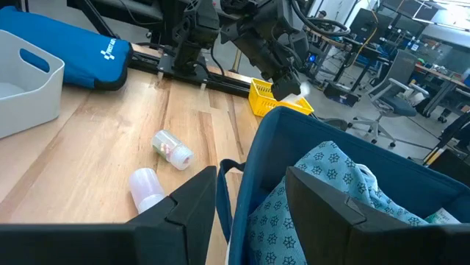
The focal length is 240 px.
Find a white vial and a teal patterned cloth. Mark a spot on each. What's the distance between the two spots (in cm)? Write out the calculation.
White vial: pixel (172, 149), depth ≈ 34.0 cm
Teal patterned cloth: pixel (272, 235), depth ≈ 23.2 cm
Difference in the image plane ≈ 14.6 cm
Depth difference = 34.0 − 23.2 = 10.8 cm
Straight-line distance = √(difference in the image plane² + depth difference²) = √(14.6² + 10.8²) = 18.2 cm
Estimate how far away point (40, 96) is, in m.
0.299
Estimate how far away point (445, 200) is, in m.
0.318
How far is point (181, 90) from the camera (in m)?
0.558
